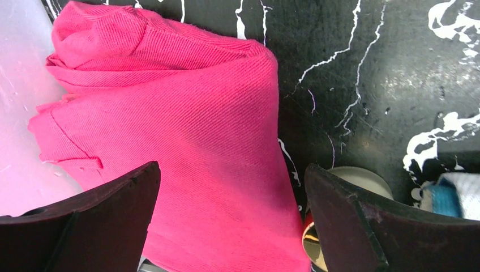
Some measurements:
Question: Say whether the pink cloth at 170,102 is less than 8cm from the pincer tips. Yes or no?
Answer: Yes.

